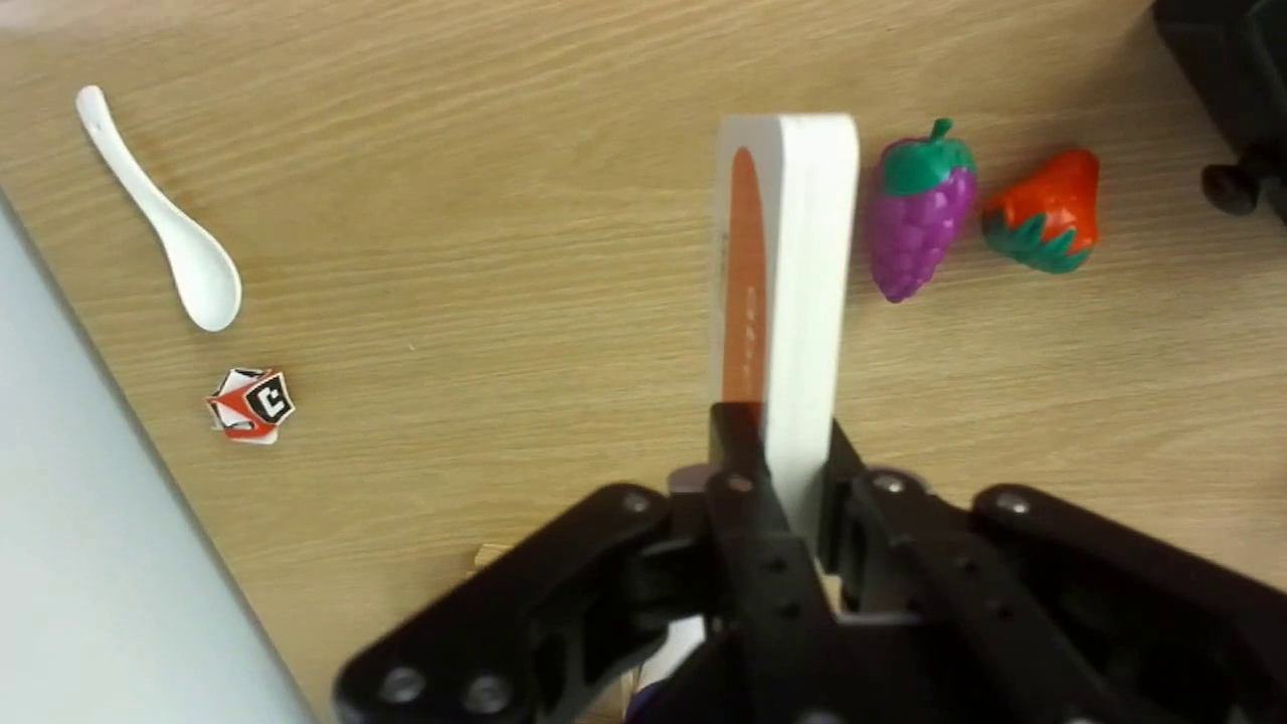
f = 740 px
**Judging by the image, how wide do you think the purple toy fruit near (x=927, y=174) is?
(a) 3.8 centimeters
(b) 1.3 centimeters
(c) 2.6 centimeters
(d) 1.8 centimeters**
a

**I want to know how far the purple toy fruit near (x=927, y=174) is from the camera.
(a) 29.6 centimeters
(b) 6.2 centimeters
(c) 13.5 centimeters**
a

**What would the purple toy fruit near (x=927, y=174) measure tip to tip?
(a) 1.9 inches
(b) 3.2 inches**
b

